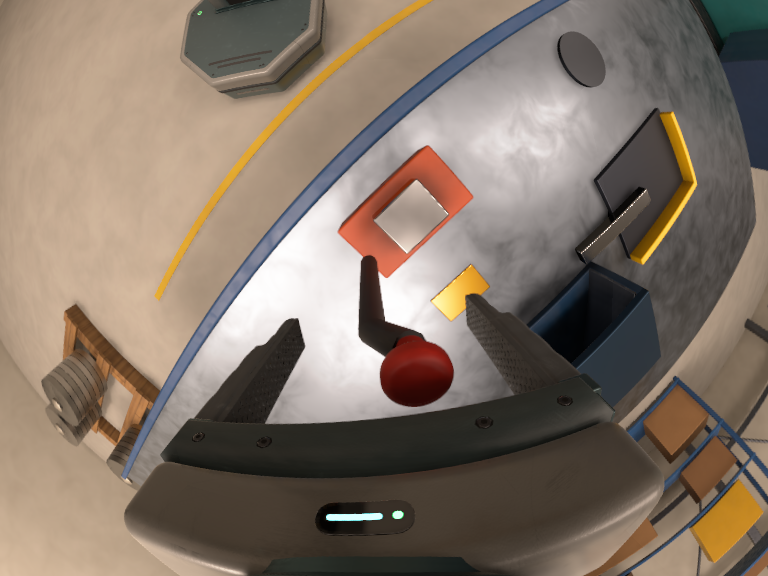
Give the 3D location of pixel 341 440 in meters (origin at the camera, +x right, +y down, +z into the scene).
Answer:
(-0.011, 0.039, 0.067)

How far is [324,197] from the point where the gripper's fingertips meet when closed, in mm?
217

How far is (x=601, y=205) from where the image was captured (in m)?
0.376

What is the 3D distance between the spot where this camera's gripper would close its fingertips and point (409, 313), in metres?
0.219

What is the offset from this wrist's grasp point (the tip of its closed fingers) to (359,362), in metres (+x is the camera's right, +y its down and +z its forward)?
(-0.038, 0.093, 0.241)

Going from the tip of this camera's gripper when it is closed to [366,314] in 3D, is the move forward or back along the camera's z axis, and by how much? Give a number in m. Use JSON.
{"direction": "back", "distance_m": 0.048}

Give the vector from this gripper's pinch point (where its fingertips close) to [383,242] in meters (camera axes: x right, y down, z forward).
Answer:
(0.000, -0.075, 0.114)

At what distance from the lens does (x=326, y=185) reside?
0.333m

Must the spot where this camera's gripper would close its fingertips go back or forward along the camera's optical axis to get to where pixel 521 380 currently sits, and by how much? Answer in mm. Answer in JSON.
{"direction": "back", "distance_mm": 96}

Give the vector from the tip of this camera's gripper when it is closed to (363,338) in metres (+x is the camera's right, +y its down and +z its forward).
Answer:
(-0.010, 0.001, -0.061)

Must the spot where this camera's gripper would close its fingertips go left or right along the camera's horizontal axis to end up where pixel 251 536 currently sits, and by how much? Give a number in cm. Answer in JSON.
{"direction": "left", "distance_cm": 2.5}

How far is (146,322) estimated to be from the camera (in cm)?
130.4

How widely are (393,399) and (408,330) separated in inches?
1.14

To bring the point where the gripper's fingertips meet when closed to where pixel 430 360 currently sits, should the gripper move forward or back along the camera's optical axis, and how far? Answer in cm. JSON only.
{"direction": "back", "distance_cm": 11.6}

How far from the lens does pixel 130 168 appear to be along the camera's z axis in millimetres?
995

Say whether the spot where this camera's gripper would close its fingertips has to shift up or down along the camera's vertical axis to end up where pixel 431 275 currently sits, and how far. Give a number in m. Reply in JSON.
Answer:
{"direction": "up", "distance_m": 0.042}

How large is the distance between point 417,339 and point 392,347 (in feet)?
0.033

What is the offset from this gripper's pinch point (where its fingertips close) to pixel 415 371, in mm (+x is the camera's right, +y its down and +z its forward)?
(11, 3, -115)

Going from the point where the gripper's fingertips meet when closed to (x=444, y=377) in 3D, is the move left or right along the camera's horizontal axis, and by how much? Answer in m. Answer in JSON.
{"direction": "right", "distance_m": 0.021}

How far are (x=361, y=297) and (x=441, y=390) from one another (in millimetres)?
101
